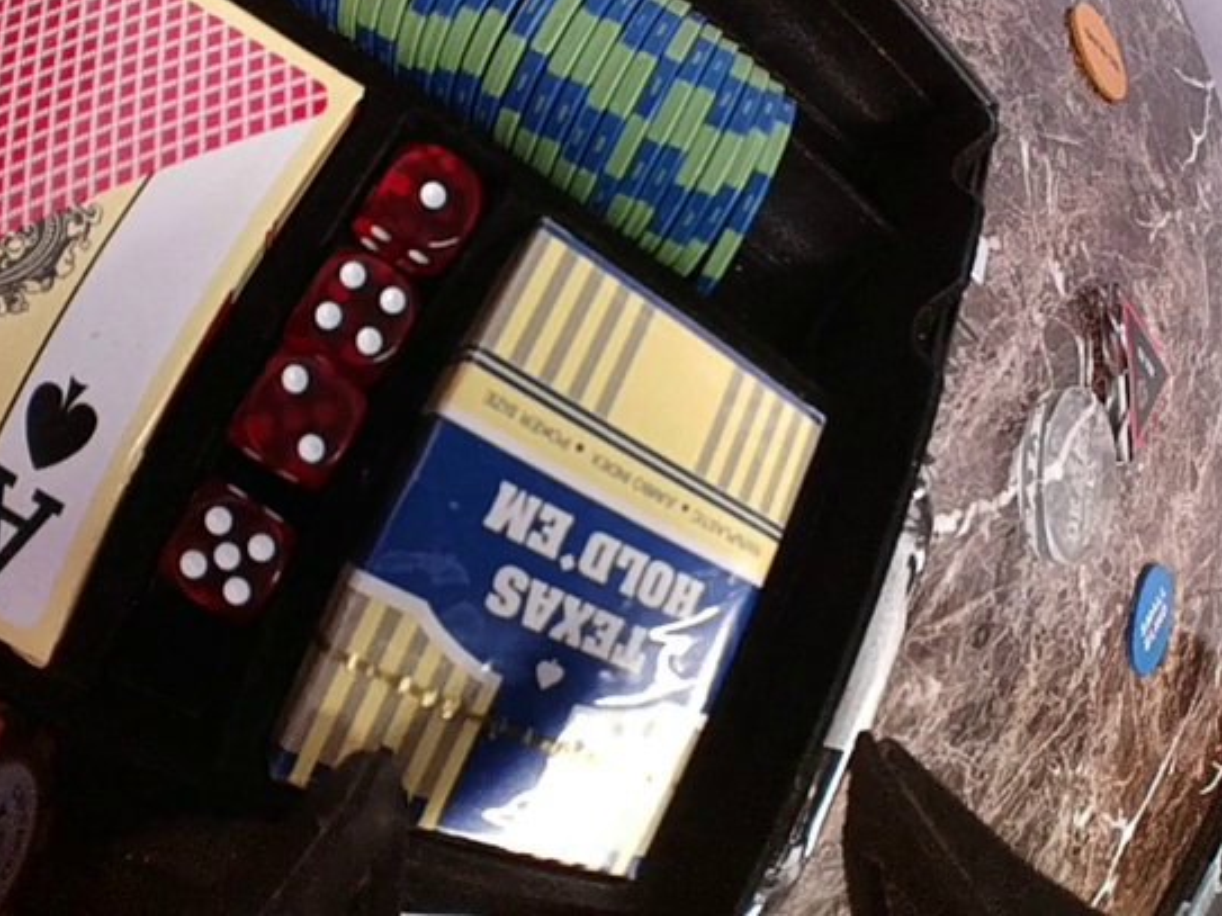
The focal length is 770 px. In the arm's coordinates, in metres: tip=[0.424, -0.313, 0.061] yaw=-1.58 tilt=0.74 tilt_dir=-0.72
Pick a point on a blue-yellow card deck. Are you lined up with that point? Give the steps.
Blue-yellow card deck: at (538, 622)
Where the gripper would land, going straight down: (560, 747)
Offset right in the picture ≈ -0.003 m
Offset up in the picture ≈ 0.021 m
Picture right, in the arm's axes = (cos(yaw), sin(yaw)) = (cos(-1.58), sin(-1.58)) = (-0.009, -1.000)
Picture up, in the arm's axes = (-sin(yaw), cos(yaw)) = (1.000, -0.009)
Move = offset right × picture right + offset up × picture up = -0.003 × (-0.009, -1.000) + 0.021 × (1.000, -0.009) = (0.021, 0.003) m
Target = tip + move = (0.424, -0.313) + (0.021, 0.003) = (0.445, -0.310) m
Length of the move = √(0.021² + 0.003²) = 0.021 m
Lined up (within 0.02 m)? 0.021 ≥ 0.02, so no
